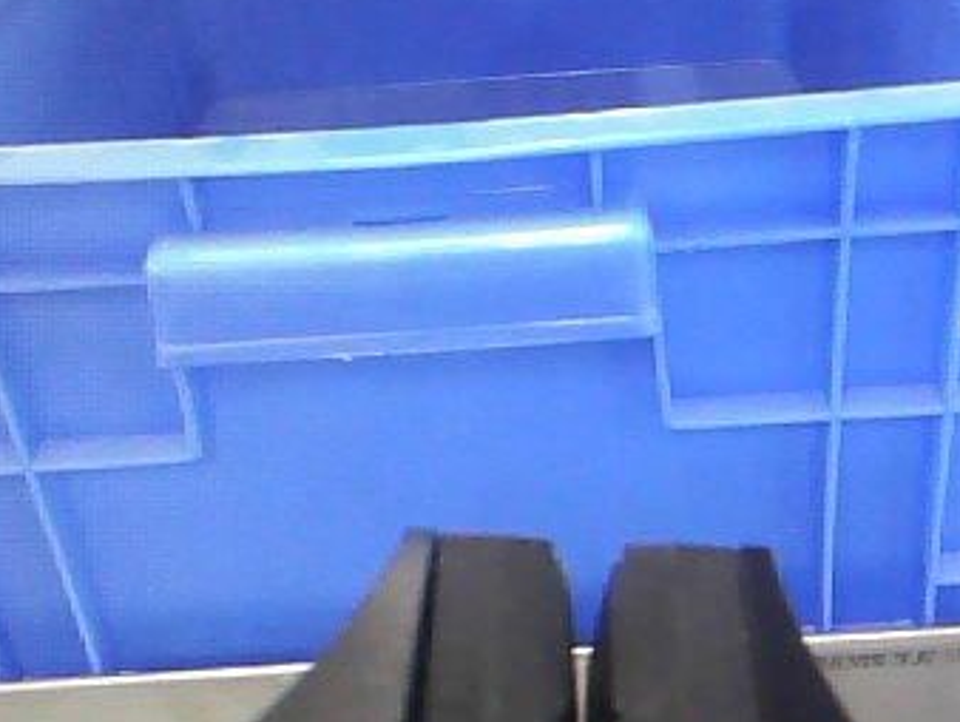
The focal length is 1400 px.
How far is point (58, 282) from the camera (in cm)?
29.4
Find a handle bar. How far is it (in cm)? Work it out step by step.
Position in the image: (404, 291)
Opposite edges: (154, 305), (654, 276)
Size in the image = √((654 - 154)² + (305 - 276)²) = 501 px
Actual size ≈ 10.3 cm
Depth = focal length · actual size / size in the image = 1400 · 10.3 / 501 = 28.8 cm
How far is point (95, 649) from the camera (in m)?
0.356
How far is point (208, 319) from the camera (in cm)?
28.9
